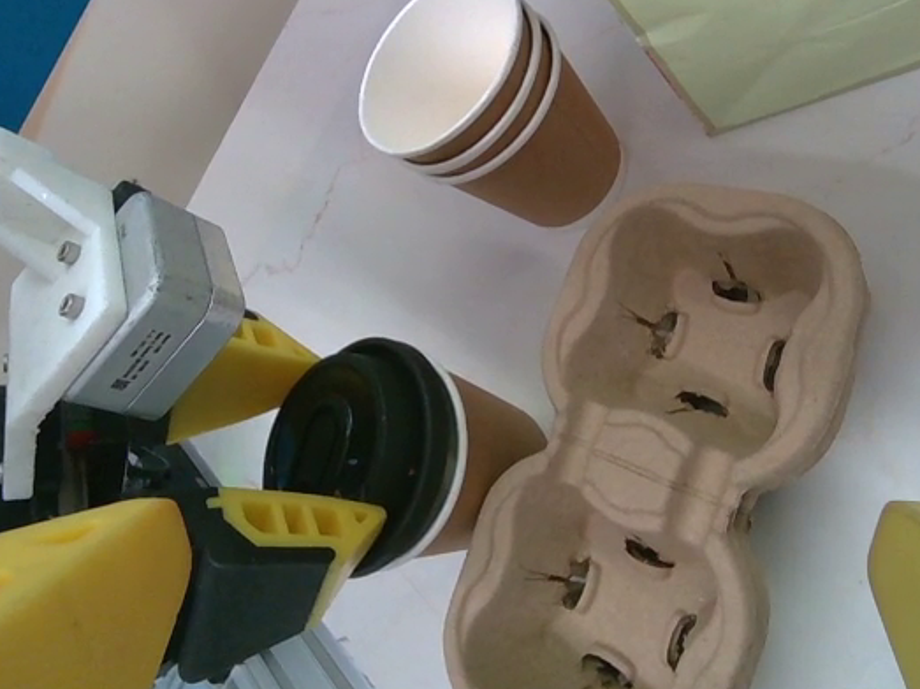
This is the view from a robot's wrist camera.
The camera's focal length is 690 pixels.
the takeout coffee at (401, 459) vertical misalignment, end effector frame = 9 cm down
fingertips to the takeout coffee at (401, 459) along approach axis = 12 cm
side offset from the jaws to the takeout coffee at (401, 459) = 4 cm left
